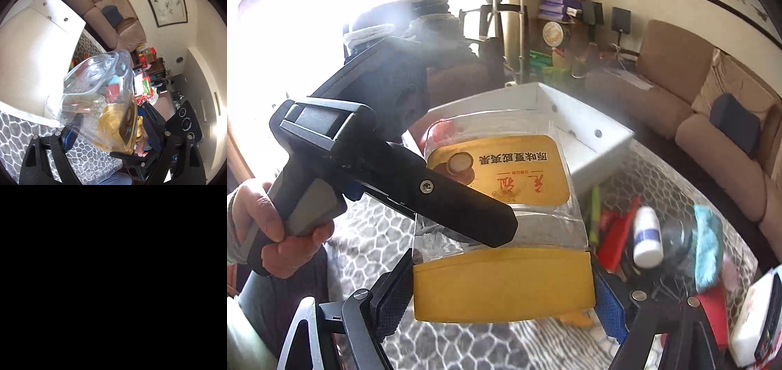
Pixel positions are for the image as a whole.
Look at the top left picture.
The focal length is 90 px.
farther from camera: the point at column 78, row 52 or the point at column 176, row 49?
a) the point at column 78, row 52
b) the point at column 176, row 49
b
farther from camera: the point at column 72, row 43 or the point at column 142, row 98?
a) the point at column 142, row 98
b) the point at column 72, row 43
a
farther from camera: the point at column 125, row 46 or the point at column 149, row 53?
a) the point at column 149, row 53
b) the point at column 125, row 46
a
Can you tell how far the point at column 178, row 101 is from the camera?
a) 7.41 m
b) 2.86 m
c) 1.78 m
d) 4.61 m
c
